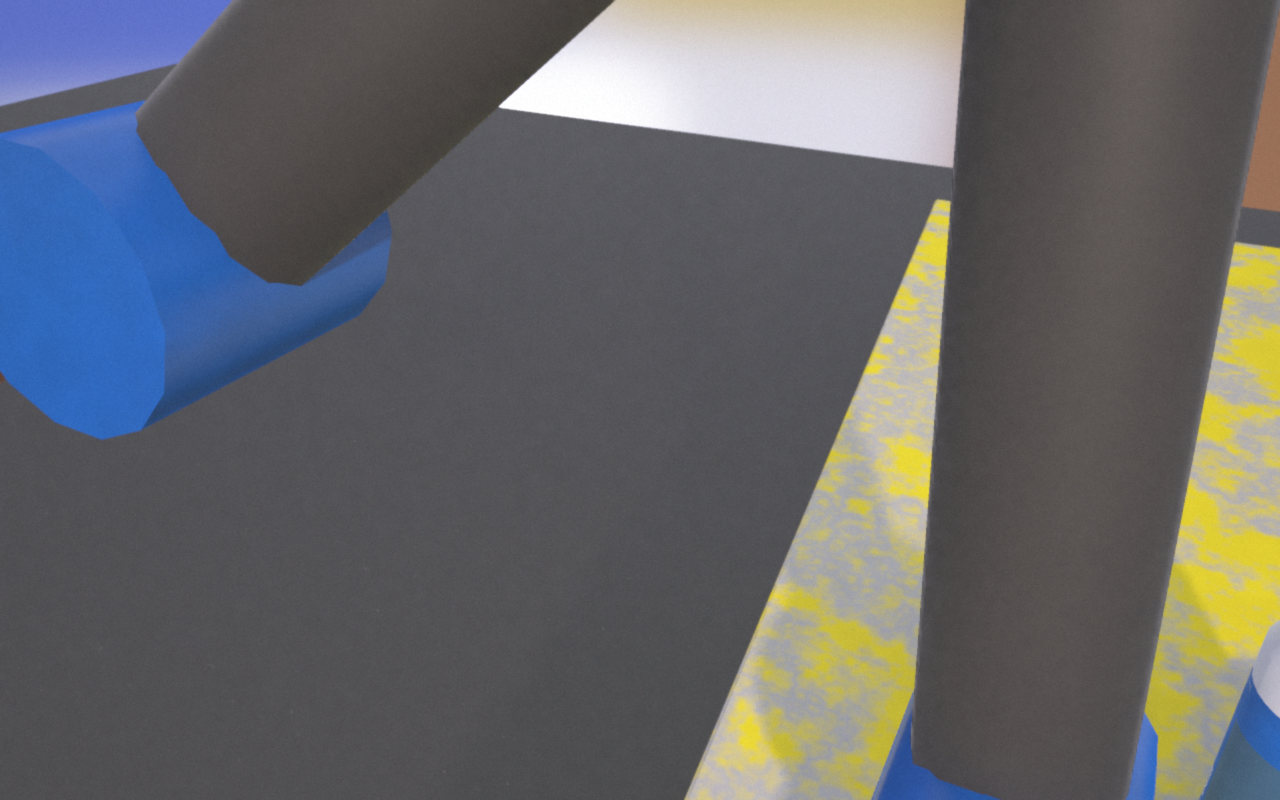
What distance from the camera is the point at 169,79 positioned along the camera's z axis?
249 millimetres

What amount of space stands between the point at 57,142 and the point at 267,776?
1.47 meters

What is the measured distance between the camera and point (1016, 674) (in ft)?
0.82

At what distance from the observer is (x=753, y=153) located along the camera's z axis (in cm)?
455.7

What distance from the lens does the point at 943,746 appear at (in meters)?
0.27

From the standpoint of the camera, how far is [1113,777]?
0.870ft

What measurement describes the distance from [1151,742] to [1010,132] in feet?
0.65

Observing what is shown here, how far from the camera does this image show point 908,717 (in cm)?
32.3

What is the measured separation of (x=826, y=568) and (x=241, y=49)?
42.3cm

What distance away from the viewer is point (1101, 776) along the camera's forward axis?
0.26 meters

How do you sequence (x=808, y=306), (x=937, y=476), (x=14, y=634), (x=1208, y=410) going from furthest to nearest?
(x=808, y=306), (x=14, y=634), (x=1208, y=410), (x=937, y=476)

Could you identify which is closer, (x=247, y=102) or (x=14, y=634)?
(x=247, y=102)

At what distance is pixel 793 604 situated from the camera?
0.55 metres

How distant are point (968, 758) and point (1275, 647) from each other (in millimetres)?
168

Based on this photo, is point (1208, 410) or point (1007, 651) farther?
point (1208, 410)

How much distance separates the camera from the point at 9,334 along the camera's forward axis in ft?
0.86

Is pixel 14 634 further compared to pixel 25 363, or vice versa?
pixel 14 634

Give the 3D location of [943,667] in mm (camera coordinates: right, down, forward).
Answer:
(75, 66, 266)

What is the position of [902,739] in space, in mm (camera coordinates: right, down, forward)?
(75, 97, 309)

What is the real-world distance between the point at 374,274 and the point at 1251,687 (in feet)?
1.08

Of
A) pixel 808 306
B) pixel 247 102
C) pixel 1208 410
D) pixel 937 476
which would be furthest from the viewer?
pixel 808 306

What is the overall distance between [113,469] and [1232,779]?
222.2cm

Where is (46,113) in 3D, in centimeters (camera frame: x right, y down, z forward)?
(-254.4, -122.8, 463.0)
